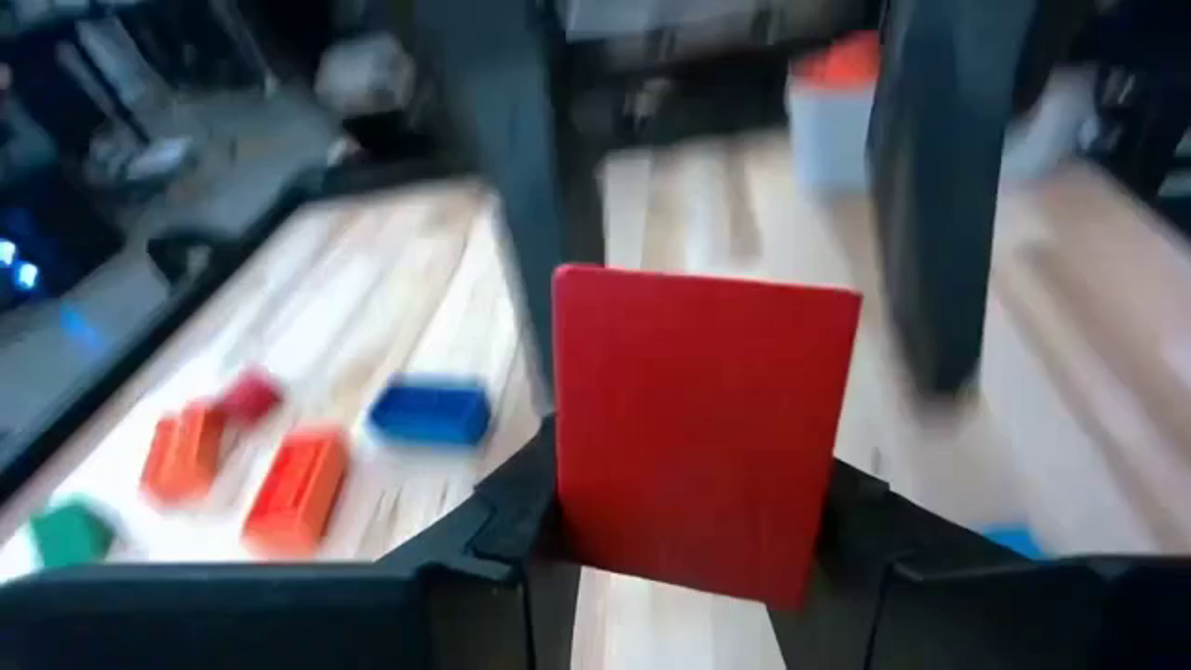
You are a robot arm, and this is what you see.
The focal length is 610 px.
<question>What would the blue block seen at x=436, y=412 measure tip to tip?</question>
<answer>6.9cm</answer>
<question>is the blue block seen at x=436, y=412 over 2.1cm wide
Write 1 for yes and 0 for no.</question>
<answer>1</answer>
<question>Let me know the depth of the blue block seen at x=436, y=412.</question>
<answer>33.6cm</answer>
